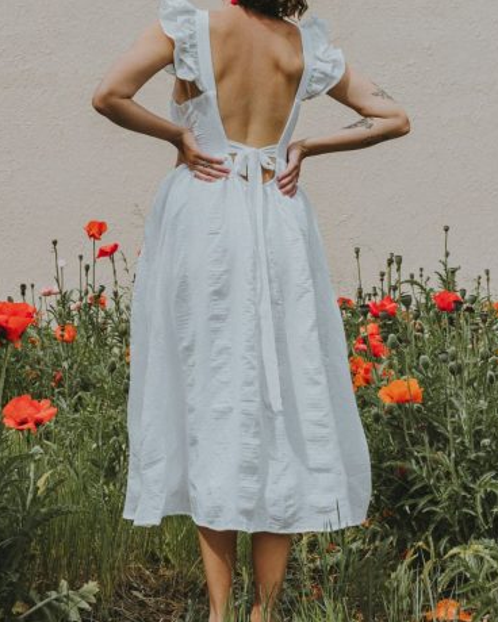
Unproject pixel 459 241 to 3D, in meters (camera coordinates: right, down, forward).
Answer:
(1.66, -0.55, 8.35)

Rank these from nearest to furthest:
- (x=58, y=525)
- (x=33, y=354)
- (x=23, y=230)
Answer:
(x=58, y=525) < (x=33, y=354) < (x=23, y=230)

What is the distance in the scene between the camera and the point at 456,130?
833cm

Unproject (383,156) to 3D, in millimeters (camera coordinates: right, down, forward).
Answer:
(1074, -1234, 8346)

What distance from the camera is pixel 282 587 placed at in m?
2.95

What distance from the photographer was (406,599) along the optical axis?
9.26ft

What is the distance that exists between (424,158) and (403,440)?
544cm

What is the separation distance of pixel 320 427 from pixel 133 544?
2.75ft

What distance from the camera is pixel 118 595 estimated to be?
312 cm

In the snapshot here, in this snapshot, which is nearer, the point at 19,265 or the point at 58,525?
the point at 58,525

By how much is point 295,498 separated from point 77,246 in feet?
19.0

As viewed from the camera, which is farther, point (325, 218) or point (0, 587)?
point (325, 218)

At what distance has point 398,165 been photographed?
8335 mm

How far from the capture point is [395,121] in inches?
119

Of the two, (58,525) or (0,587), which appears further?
(58,525)

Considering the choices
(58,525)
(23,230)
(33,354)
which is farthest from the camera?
(23,230)

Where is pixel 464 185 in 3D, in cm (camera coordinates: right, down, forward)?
(171, -99, 835)

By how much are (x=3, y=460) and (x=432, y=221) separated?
6282 millimetres

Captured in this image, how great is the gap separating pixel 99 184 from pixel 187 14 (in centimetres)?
559

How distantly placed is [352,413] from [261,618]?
57cm

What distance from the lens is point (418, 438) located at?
126 inches

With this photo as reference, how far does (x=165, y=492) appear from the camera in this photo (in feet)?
9.19

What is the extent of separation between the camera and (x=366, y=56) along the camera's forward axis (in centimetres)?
833
